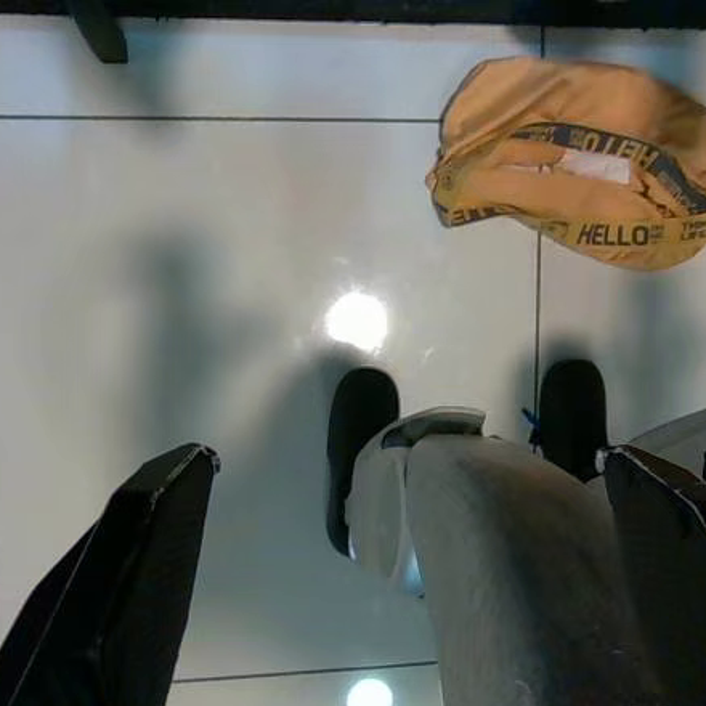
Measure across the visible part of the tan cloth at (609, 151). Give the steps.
Actual span ~ 18.3 cm
Opposite edges: (585, 253), (629, 68)
Span in pixels = sqrt((629 - 585)**2 + (253 - 68)**2) = 190 px
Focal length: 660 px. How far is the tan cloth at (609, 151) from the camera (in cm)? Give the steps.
Distance = focal length * actual span / span in pixels = 660 * 18.3 / 190 = 63.6 cm
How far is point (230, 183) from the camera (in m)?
0.630
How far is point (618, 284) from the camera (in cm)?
68.8
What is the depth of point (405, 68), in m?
0.624
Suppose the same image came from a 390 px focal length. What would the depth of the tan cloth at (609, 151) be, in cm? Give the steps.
Distance = focal length * actual span / span in pixels = 390 * 18.3 / 190 = 37.6 cm
